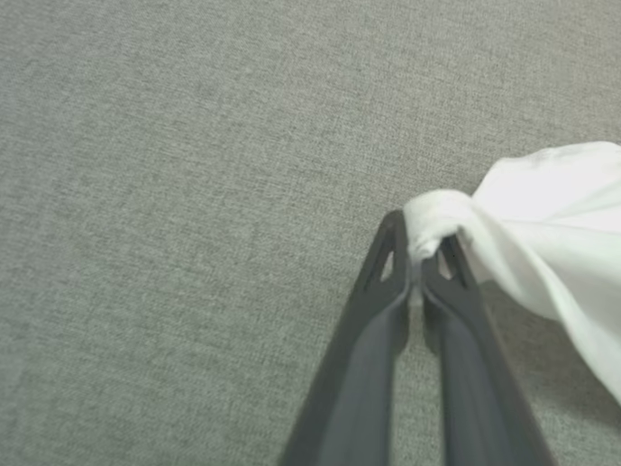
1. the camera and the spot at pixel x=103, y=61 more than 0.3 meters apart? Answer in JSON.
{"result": false}
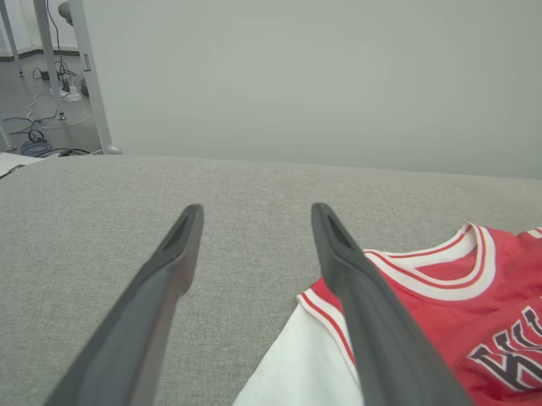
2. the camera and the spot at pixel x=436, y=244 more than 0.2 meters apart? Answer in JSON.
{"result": true}
